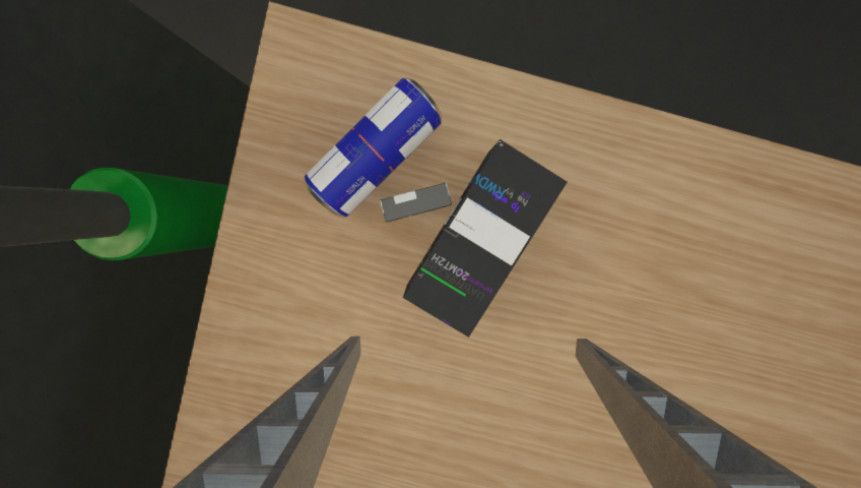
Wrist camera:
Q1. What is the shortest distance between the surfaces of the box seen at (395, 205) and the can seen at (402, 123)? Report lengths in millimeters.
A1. 10

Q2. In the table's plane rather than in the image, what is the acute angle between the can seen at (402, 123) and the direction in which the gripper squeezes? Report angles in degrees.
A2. 44

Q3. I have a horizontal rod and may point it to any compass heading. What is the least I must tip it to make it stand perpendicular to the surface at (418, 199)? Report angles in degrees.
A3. 90

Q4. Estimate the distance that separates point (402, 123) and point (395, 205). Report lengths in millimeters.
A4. 75

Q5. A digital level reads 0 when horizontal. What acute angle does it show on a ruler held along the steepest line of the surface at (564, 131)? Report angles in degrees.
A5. 0

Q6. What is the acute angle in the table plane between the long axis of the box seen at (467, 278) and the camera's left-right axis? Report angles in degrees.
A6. 59

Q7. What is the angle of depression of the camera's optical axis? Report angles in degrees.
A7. 86

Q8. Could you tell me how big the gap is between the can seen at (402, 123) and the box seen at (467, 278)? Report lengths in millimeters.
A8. 52

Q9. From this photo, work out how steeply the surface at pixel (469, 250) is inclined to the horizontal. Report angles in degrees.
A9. 0

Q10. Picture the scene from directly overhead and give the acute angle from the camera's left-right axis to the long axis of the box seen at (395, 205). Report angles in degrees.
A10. 15

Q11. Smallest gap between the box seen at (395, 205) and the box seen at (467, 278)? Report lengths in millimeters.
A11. 4

